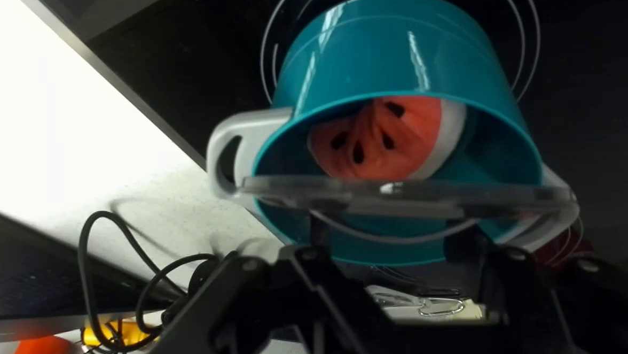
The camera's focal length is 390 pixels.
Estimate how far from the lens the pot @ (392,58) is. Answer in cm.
It's about 12.5cm away.
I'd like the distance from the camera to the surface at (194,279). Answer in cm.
It's 39.4cm away.
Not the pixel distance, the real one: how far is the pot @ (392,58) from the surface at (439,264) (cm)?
I'd say 29.5cm.
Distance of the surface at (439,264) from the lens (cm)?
The camera is 37.6cm from the surface at (439,264).
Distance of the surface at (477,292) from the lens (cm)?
13.5cm from the camera.
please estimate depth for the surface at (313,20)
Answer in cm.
Roughly 18.7cm from the viewpoint.
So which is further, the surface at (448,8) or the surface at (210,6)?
The surface at (210,6) lies farther out.
